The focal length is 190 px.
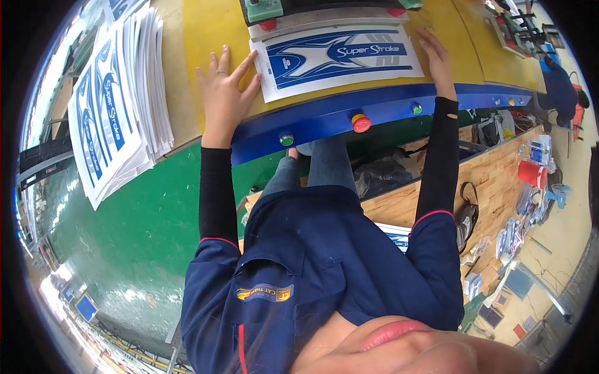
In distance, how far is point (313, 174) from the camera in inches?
25.47

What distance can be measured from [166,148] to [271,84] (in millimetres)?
227

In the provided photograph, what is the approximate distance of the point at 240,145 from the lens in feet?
1.23

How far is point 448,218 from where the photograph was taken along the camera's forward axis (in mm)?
273

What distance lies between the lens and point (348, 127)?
393 mm

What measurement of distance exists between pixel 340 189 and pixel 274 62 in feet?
1.37

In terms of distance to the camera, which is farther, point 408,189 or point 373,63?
point 408,189

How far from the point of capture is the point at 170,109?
0.29 meters

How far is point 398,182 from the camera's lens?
1010mm

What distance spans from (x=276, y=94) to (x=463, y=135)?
1.61 meters

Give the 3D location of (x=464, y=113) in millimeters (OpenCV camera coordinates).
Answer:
(1470, -729, 1288)

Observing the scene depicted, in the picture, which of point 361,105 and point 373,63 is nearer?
point 373,63

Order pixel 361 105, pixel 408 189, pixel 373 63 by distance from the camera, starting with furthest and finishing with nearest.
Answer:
pixel 408 189 > pixel 361 105 > pixel 373 63

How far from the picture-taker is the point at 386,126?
1.45 m

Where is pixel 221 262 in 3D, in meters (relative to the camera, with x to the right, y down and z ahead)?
(-0.136, 0.110, 0.254)

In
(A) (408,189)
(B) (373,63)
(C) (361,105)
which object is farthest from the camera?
(A) (408,189)

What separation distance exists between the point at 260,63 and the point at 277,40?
5.4 centimetres

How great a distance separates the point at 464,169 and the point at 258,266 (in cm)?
90.8

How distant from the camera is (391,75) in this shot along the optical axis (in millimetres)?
296

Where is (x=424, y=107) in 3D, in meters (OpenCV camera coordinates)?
(0.269, -0.196, 0.370)

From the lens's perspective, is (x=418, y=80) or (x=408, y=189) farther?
(x=408, y=189)

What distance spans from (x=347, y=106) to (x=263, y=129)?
17.0 cm

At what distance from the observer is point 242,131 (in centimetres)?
35.5
